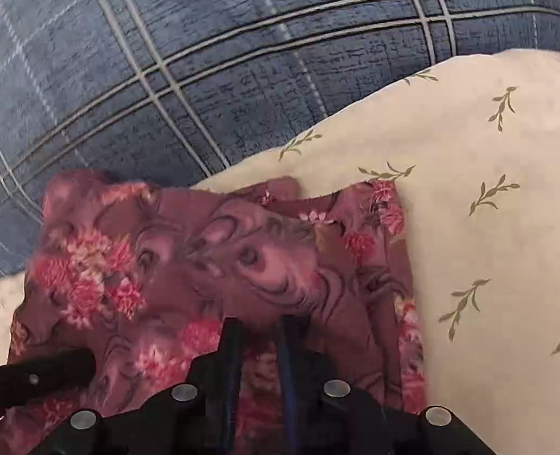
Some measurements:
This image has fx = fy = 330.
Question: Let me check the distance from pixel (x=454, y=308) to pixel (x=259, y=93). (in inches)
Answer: Straight line: 5.9in.

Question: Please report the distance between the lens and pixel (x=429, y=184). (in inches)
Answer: Looks like 5.9in.

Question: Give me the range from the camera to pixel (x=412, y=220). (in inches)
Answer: Depth: 5.7in.

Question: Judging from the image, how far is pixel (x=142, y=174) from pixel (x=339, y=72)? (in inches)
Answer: They're about 5.5in apart.

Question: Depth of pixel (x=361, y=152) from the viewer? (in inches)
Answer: Depth: 6.9in.

